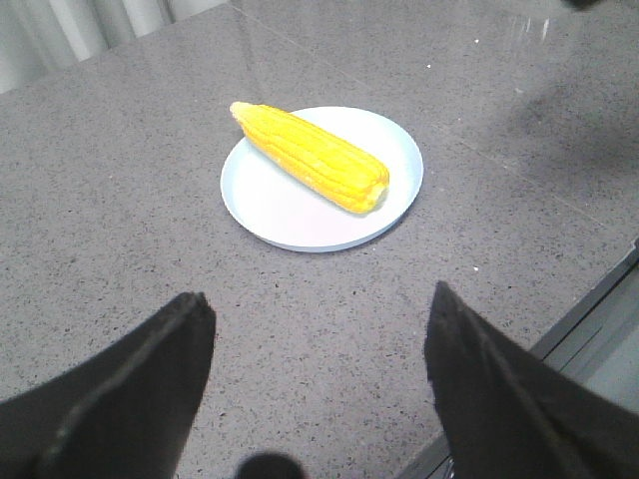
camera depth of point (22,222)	46.4 centimetres
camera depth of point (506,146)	47.0 centimetres
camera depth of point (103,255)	42.6 centimetres
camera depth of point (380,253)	39.8 centimetres
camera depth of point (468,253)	39.0 centimetres
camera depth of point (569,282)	36.4 centimetres
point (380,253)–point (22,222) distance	33.6 centimetres
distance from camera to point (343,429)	31.0 centimetres
